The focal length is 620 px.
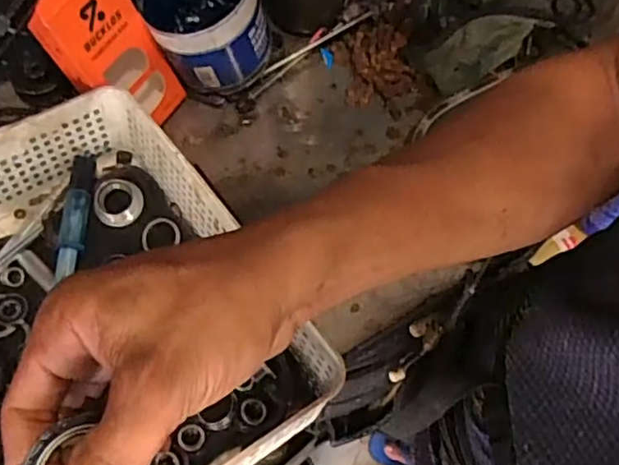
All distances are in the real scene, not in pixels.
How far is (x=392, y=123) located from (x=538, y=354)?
32.1cm

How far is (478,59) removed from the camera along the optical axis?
0.614 metres

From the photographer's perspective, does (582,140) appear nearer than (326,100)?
Yes

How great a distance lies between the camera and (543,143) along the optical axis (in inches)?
12.35

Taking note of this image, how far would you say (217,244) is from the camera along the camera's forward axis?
243 mm

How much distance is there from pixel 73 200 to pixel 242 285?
35.6 cm

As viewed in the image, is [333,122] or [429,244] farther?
[333,122]

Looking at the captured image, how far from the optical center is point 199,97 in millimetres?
620

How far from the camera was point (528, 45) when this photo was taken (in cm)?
64.1

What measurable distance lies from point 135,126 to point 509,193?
0.351 meters

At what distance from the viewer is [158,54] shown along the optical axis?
566mm

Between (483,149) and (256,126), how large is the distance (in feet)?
1.140

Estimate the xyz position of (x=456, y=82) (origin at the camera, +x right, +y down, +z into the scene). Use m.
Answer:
(0.143, -0.147, 0.629)

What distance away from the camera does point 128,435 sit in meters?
0.209

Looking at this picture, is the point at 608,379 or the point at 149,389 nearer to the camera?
the point at 149,389

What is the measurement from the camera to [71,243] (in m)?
0.507

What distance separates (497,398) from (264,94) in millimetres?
368

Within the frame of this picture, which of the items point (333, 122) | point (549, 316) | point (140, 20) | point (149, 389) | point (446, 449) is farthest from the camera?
point (333, 122)

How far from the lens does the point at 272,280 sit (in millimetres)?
236

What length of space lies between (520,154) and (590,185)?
57mm

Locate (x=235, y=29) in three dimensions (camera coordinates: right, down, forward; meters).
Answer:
(-0.064, -0.173, 0.536)

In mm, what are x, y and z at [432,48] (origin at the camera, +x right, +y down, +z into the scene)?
(117, -177, 616)

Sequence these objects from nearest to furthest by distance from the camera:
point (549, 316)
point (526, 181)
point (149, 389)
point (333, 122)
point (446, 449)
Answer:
point (149, 389)
point (526, 181)
point (549, 316)
point (446, 449)
point (333, 122)
